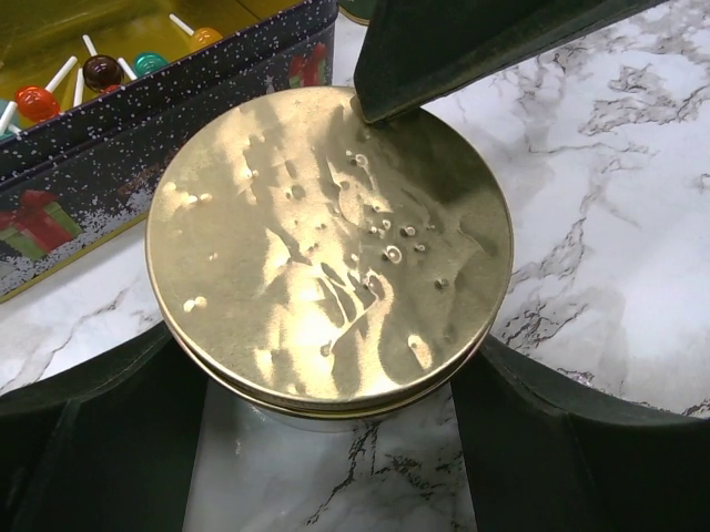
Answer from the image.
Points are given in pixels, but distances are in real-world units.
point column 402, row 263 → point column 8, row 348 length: 0.136m
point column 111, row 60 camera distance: 0.177m
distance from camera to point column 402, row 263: 0.093m
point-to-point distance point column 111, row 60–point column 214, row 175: 0.123m
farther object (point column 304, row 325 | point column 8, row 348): point column 8, row 348
